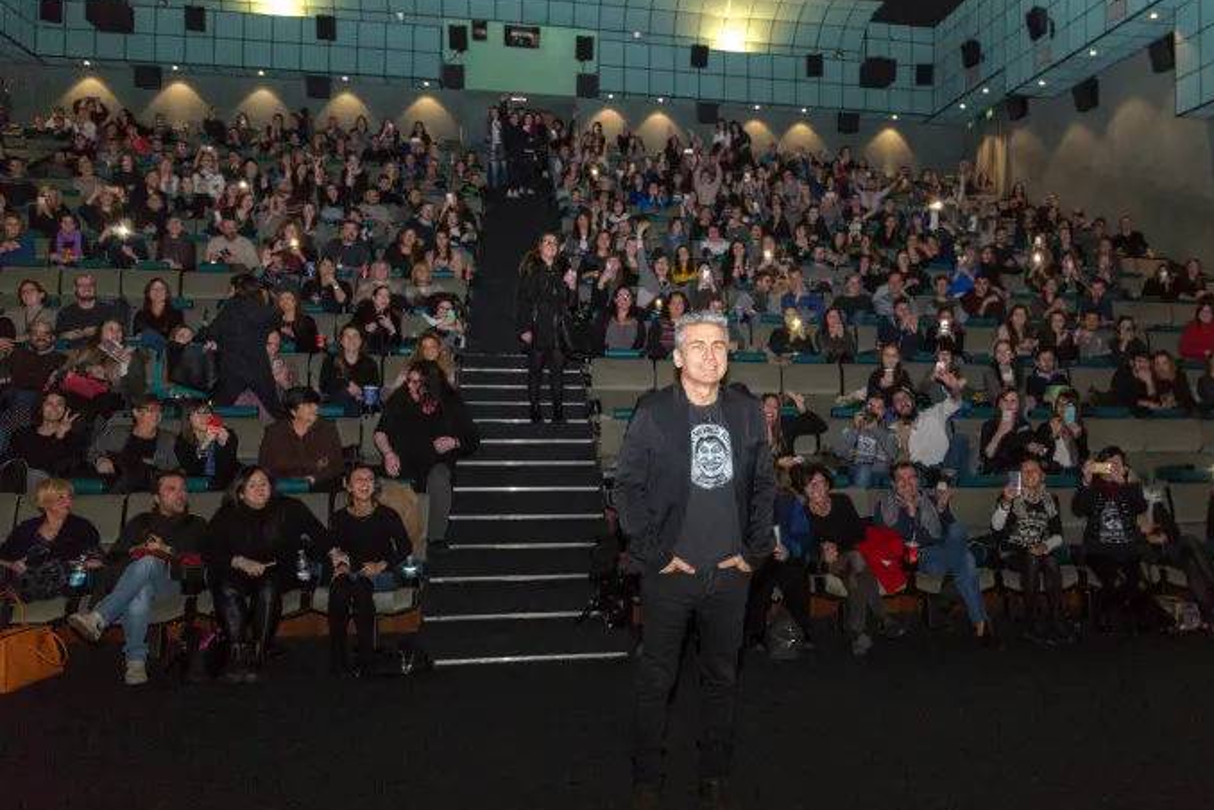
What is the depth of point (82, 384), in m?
7.95
